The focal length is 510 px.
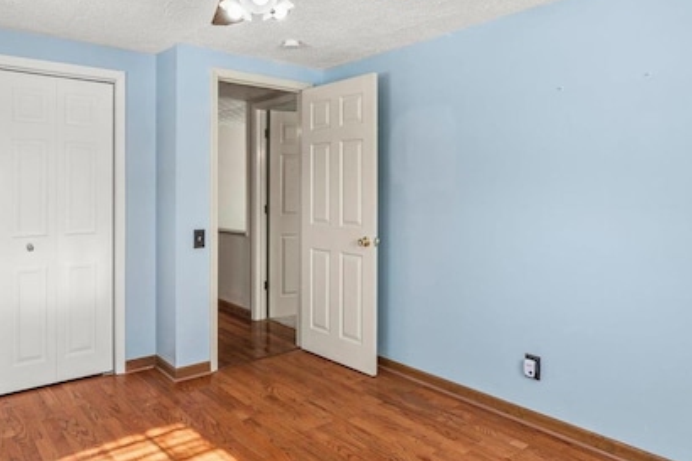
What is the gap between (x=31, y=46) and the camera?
9.75 ft

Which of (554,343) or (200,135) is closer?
(554,343)

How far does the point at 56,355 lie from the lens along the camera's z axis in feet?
10.6

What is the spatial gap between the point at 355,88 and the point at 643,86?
5.64 feet

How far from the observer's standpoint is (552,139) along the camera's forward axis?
2.76 m

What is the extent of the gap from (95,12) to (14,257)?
61.5 inches

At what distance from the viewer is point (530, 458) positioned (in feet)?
8.34

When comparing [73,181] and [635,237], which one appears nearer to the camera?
[635,237]

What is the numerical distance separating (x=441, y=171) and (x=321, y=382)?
159 centimetres

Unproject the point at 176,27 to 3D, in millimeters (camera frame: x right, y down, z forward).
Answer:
(-1011, -1203, 2920)

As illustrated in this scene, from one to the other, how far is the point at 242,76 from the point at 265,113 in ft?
4.29

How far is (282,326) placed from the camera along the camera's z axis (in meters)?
4.81

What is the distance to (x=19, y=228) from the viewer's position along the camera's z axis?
3.02 metres

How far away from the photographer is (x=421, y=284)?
344cm

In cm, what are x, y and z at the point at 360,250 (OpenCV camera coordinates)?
(9, 14, 356)

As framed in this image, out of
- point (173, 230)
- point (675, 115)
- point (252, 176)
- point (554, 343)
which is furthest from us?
point (252, 176)

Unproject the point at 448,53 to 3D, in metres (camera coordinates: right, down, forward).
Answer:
(0.63, -1.11, 3.21)

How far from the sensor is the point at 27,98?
3.00 m

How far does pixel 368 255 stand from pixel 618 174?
1562 millimetres

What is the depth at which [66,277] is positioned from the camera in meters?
3.23

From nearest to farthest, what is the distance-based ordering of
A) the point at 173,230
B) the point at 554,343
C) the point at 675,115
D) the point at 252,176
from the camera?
the point at 675,115, the point at 554,343, the point at 173,230, the point at 252,176

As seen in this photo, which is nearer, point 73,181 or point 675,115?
point 675,115

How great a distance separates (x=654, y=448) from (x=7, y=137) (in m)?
3.81
